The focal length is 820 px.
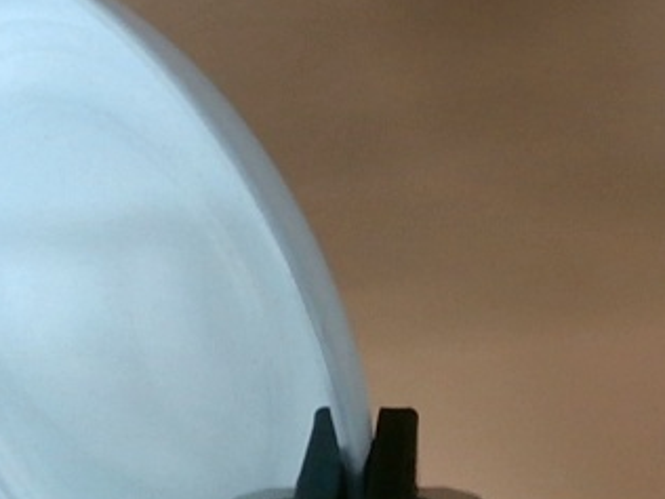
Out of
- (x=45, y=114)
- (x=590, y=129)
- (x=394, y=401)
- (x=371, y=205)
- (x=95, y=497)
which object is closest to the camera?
(x=45, y=114)

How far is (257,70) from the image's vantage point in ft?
1.276

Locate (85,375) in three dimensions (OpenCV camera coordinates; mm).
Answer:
(-65, 33, 230)

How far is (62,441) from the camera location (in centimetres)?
24.1

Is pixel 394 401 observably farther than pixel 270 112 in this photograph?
Yes

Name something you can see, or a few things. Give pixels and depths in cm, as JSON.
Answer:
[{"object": "blue plate", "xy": [38, 278], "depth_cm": 22.4}]

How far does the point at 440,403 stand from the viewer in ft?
1.534

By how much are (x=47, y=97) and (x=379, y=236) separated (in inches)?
9.69

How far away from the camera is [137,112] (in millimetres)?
182

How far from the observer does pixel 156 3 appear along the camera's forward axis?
0.389m

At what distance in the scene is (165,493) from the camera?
0.226m

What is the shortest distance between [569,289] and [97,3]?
30.1cm

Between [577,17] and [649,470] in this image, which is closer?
[577,17]

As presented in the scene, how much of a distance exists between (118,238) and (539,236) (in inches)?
9.24

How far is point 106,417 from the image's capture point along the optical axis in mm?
231

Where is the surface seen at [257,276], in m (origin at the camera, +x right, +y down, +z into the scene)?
(-0.016, 0.006, 0.189)

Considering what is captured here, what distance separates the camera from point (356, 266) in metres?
0.435

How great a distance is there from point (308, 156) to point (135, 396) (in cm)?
20.5
